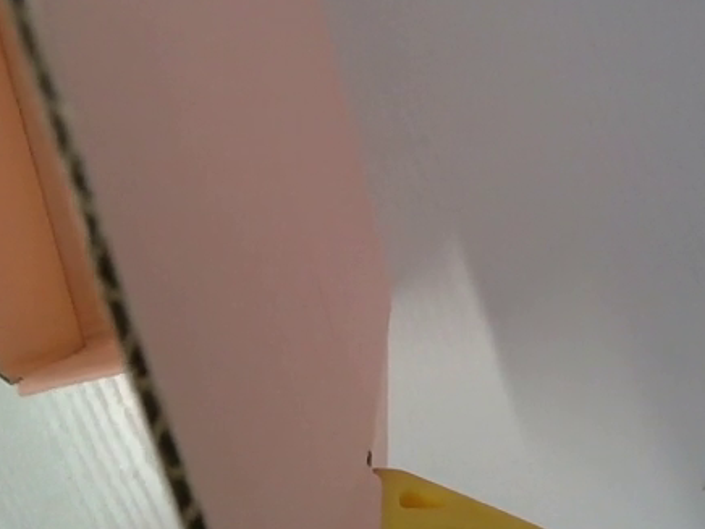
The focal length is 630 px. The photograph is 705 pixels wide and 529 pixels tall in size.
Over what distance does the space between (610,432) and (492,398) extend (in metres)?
0.040

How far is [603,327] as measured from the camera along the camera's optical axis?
0.665 feet

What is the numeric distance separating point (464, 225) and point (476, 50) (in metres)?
0.055

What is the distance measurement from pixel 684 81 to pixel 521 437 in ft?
0.408

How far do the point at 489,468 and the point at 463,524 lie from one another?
143 millimetres

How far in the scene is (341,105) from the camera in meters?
0.201

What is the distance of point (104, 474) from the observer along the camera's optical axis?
0.219 metres

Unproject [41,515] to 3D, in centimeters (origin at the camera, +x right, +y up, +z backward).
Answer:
(-11.0, -8.8, -22.1)

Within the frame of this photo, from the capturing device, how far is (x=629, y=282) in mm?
201

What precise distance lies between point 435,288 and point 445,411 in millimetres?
41

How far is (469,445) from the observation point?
0.684 feet

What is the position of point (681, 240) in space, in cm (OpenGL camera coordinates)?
(10.4, 0.8, -19.9)

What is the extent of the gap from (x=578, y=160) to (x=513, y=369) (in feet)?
0.230

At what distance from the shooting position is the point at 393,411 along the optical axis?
0.211 metres

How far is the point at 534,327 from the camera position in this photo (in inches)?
8.04

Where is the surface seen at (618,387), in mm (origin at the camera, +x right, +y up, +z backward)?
(86, -40, -204)

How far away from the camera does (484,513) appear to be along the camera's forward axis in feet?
0.251

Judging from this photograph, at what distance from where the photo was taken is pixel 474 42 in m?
0.199
